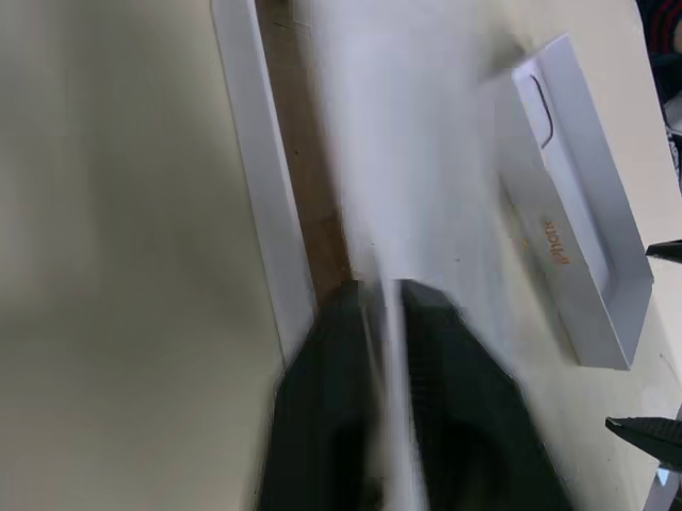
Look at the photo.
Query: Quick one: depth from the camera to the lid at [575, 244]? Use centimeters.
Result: 25.8 cm
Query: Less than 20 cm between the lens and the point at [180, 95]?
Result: yes
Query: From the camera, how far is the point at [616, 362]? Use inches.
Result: 10.8 in
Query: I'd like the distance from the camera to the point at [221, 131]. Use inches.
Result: 5.5 in
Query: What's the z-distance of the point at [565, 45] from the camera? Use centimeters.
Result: 30.3 cm
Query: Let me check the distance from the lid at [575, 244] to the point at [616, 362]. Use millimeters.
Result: 87 mm
